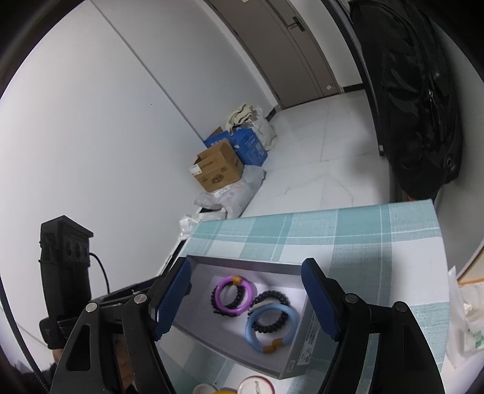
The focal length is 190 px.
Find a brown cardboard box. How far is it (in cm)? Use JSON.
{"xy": [217, 167], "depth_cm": 107.2}
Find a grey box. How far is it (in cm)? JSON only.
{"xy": [220, 333], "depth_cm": 19.5}
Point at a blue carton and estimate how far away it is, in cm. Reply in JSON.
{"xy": [244, 141], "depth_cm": 122.6}
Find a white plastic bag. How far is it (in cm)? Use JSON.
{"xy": [236, 196], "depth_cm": 106.1}
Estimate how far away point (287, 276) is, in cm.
17.6
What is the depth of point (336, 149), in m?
1.03
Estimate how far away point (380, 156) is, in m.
0.78
